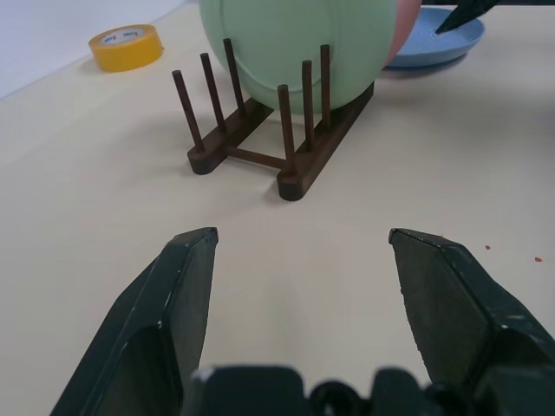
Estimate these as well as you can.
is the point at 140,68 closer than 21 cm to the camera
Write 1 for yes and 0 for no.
0
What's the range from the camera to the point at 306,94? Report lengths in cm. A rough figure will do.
24 cm.
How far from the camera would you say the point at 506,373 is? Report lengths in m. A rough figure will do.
0.05 m.
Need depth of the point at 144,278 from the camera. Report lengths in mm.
69 mm.
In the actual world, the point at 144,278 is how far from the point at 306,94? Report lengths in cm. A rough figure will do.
20 cm.
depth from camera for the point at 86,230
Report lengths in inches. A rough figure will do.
10 in.
